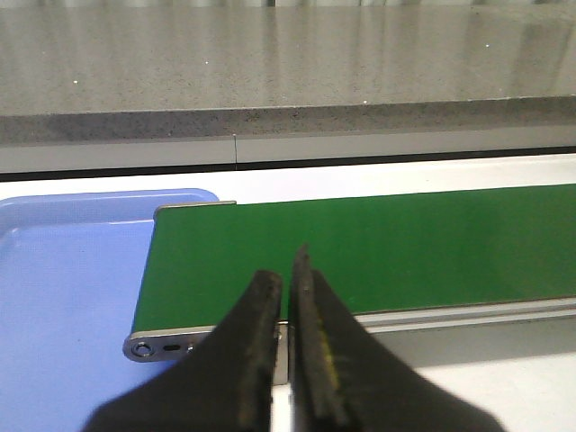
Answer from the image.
Prompt: Judging by depth only, is point (x=189, y=358) nearer to the viewer than point (x=23, y=112)?
Response: Yes.

Prompt: Which has the larger depth value, point (x=458, y=317) or point (x=257, y=121)? Tell me briefly.
Response: Of the pair point (x=458, y=317) and point (x=257, y=121), the one farther out is point (x=257, y=121).

Prompt: Between point (x=126, y=125) and point (x=488, y=346), which is nearer the lens? Tell me briefly.
Response: The nearer to the camera, of point (x=488, y=346) and point (x=126, y=125), is point (x=488, y=346).

